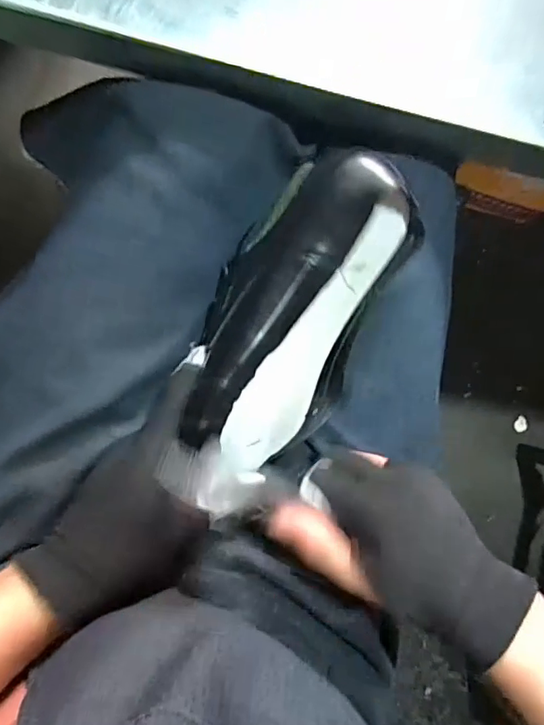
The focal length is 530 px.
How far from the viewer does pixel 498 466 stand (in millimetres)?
1143

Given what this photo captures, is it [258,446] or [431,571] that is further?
[258,446]

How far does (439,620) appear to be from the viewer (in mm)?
290

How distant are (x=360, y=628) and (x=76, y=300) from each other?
0.985 feet

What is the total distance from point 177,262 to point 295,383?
4.43 inches

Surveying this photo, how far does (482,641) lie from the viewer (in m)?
0.282

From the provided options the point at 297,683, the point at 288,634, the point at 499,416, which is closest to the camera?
the point at 297,683

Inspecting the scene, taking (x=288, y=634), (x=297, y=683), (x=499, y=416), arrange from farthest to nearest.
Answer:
(x=499, y=416), (x=288, y=634), (x=297, y=683)

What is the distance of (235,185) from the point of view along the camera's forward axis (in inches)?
13.94

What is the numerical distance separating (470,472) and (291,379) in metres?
0.975

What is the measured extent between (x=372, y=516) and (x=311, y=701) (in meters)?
0.106

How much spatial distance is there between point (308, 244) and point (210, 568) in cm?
21.0

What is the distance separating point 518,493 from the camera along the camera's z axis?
3.669 feet

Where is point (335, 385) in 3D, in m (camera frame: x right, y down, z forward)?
(0.043, 0.016, 0.362)

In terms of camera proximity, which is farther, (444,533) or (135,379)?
(135,379)

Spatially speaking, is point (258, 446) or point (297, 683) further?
point (258, 446)

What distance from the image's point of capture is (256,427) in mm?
336

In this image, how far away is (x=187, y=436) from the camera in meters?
0.314

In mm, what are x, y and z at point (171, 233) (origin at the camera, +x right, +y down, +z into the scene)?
(-66, -85, 346)

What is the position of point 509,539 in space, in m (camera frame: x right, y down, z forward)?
(0.513, 0.381, 1.139)

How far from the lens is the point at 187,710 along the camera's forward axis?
220mm

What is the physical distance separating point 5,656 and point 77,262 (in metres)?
0.228

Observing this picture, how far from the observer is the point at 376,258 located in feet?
1.087
